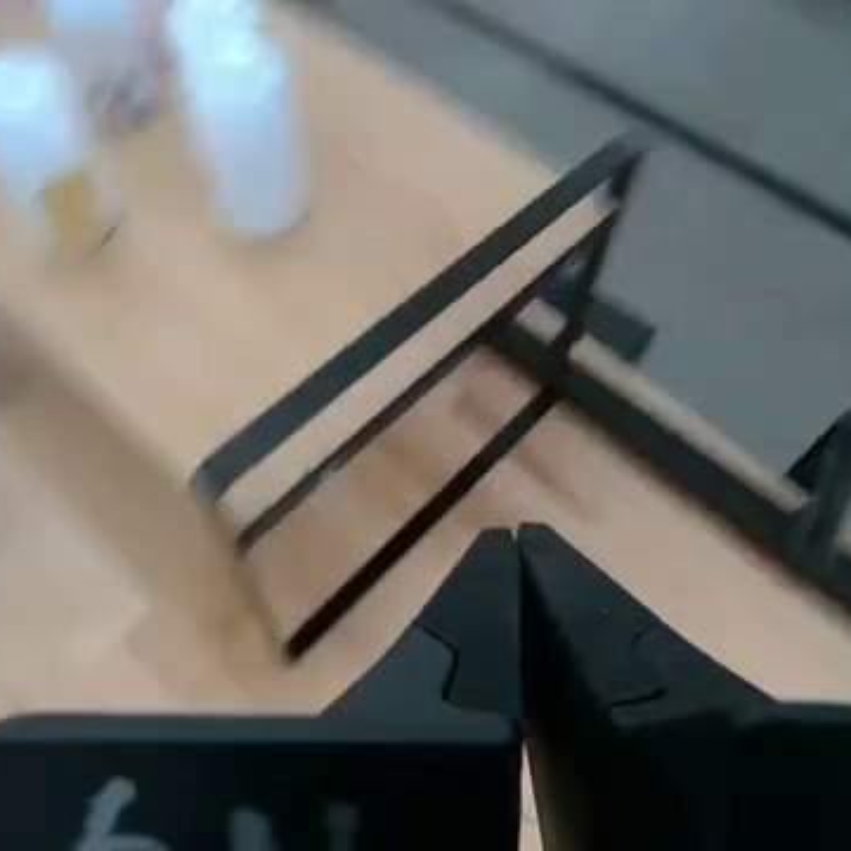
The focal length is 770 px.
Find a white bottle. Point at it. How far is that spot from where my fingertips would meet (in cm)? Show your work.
Where the fingertips would meet: pixel (514, 562), depth ≈ 10.9 cm
White bottle: pixel (237, 72), depth ≈ 24.1 cm
Ahead = object depth - fingertip depth = 24.1 - 10.9 = 13.2 cm
Right of the fingertips ≈ -7.5 cm
Down from the fingertips ≈ -13.2 cm
Distance = sqrt(ahead^2 + right^2 + down^2) = sqrt(13.2^2 + (-7.5)^2 + (-13.2)^2) = 20.1 cm
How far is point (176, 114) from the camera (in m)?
0.321
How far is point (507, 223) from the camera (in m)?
0.279
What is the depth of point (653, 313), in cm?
154.8
